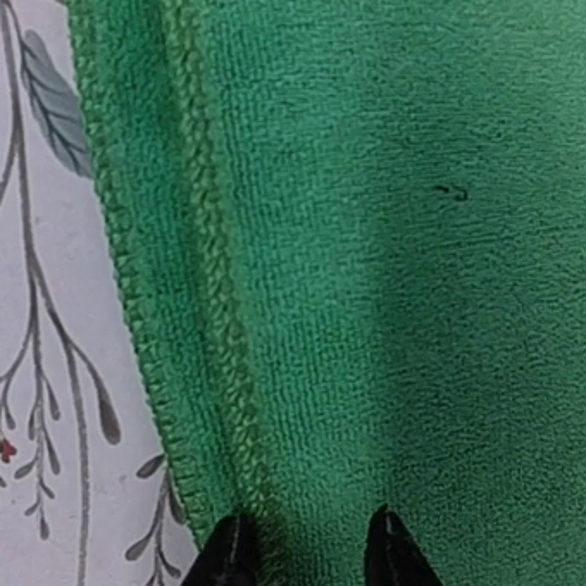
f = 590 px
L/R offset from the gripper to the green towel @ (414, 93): 1.8 centimeters to the right
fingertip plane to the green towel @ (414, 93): 3.6 centimeters
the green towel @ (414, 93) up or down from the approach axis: up
